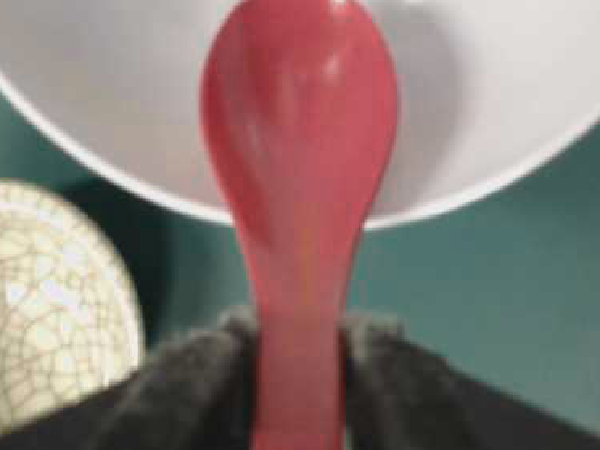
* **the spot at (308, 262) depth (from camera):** 6.7 inches
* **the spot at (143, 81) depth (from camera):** 8.9 inches
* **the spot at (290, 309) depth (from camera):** 6.5 inches
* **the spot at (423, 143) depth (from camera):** 8.5 inches
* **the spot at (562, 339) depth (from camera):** 10.7 inches
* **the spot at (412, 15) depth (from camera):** 9.4 inches
